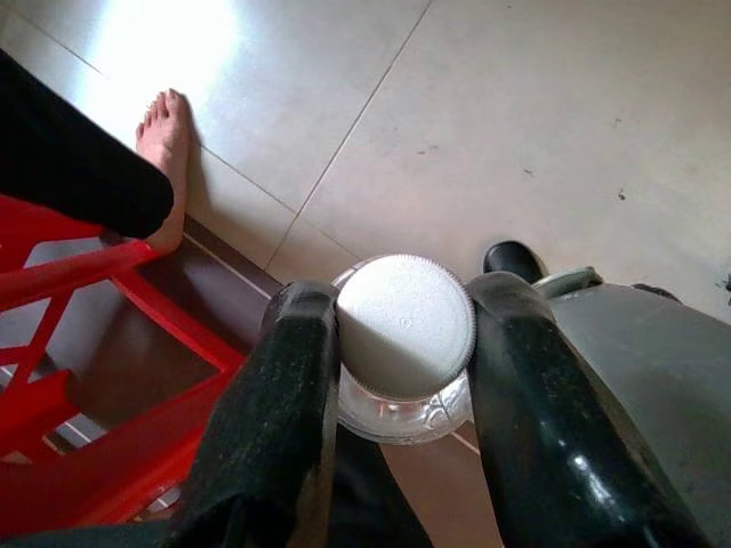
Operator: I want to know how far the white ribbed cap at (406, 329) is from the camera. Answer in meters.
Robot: 0.09 meters
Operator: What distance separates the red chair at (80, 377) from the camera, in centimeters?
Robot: 82 centimeters
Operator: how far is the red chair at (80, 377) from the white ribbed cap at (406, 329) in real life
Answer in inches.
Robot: 36 inches
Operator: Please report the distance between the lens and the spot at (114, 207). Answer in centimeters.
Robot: 54 centimeters
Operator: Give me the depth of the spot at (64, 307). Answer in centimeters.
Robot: 74 centimeters
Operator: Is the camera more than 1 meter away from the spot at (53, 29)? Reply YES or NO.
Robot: NO
